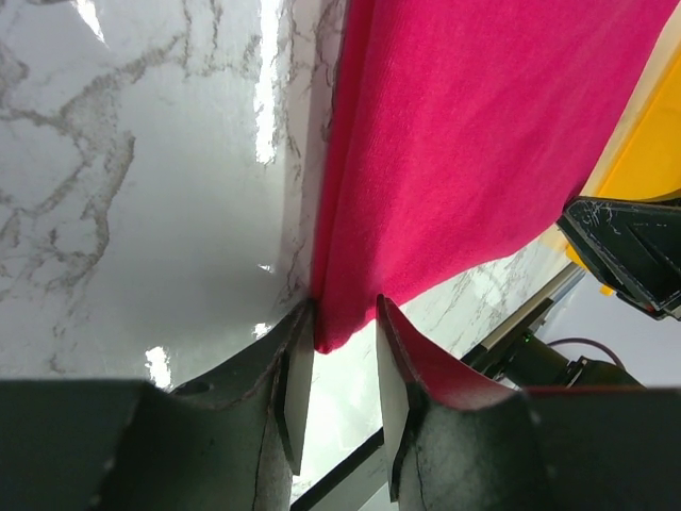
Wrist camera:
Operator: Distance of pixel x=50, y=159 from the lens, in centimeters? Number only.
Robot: 6.9
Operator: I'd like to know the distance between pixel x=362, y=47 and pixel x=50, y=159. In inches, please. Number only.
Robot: 2.7
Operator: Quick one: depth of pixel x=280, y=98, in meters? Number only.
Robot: 0.095
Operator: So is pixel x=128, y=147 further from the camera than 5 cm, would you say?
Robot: yes
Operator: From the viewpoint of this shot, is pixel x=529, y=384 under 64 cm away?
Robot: yes
